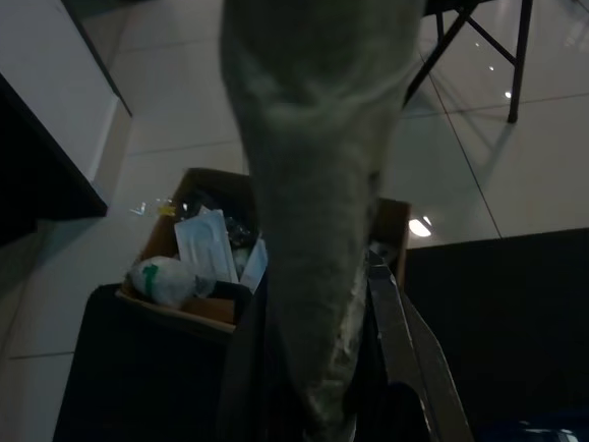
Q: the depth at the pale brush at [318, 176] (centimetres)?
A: ~5.6 centimetres
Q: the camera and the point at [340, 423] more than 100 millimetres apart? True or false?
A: false
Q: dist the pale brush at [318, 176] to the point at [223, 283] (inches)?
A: ~23.9 inches
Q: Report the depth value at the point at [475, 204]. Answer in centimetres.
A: ~86.6 centimetres
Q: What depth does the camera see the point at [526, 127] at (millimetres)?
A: ~970 millimetres
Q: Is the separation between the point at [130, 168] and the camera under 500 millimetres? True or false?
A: false
